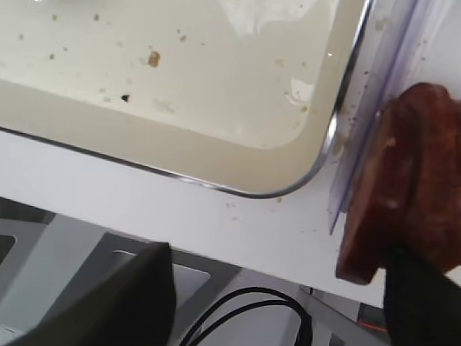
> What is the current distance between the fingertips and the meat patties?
approx 5 cm
